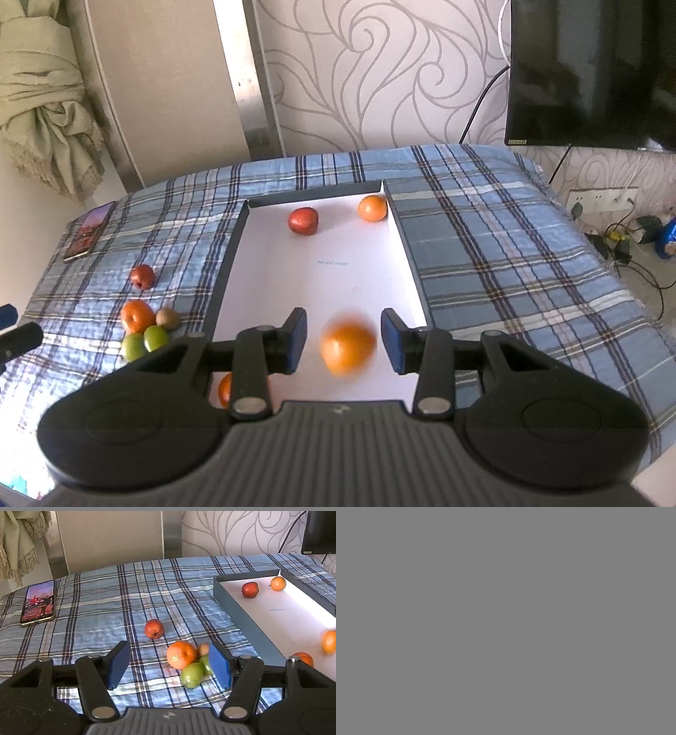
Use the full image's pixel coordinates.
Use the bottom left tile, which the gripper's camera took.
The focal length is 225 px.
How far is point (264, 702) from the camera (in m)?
0.228
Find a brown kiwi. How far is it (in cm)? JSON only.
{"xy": [203, 649], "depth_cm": 30.0}
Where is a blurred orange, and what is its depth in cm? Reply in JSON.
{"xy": [331, 641], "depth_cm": 27.5}
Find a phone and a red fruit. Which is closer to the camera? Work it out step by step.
Phone: at (38, 602), depth ~ 42.7 cm
Red fruit: at (154, 628), depth ~ 33.5 cm
Compare the depths: 33.5 < 42.7
Closer to the camera: red fruit
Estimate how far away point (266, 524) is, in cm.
71.1
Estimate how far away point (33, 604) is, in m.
0.419
